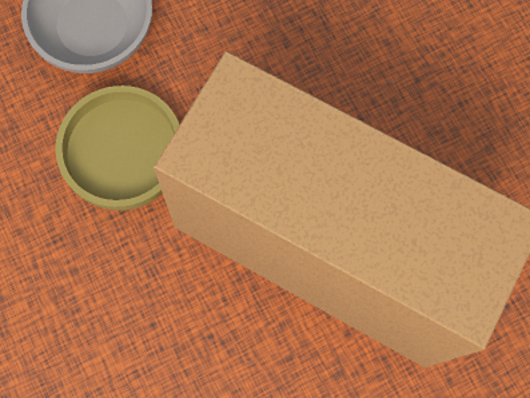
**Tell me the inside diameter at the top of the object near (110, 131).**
7.0 cm

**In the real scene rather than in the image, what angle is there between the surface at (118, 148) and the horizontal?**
0°

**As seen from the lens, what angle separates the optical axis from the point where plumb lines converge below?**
15°

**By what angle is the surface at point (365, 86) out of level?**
0°

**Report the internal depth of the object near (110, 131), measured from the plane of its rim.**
1.2 cm

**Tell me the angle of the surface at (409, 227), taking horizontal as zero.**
0°

